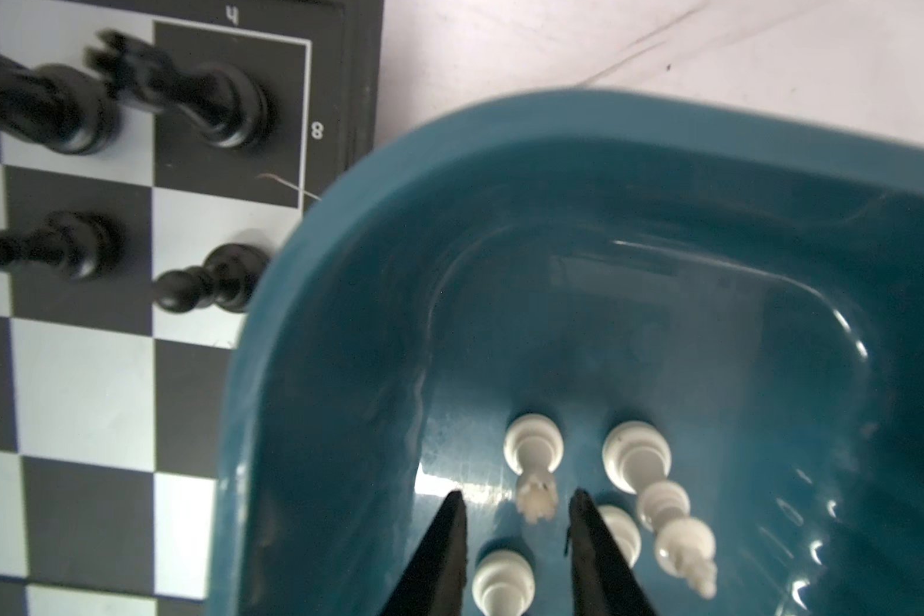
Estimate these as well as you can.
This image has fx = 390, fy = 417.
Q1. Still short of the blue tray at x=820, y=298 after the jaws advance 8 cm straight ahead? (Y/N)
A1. N

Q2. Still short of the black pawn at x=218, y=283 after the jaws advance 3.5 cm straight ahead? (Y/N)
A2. N

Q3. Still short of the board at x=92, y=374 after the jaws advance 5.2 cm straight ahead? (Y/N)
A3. N

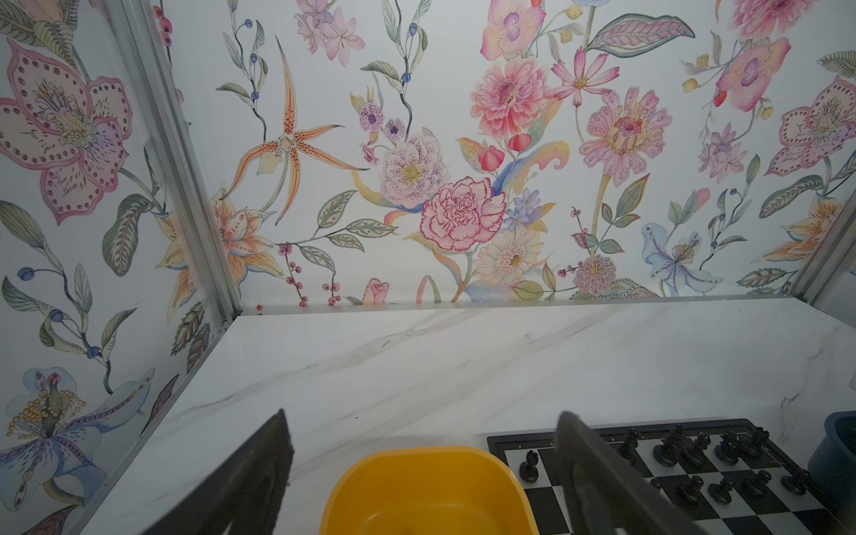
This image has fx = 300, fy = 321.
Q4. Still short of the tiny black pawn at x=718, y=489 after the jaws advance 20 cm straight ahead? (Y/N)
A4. N

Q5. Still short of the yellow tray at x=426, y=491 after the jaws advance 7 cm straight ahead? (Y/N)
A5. Y

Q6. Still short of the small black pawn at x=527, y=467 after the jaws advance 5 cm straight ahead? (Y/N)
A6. Y

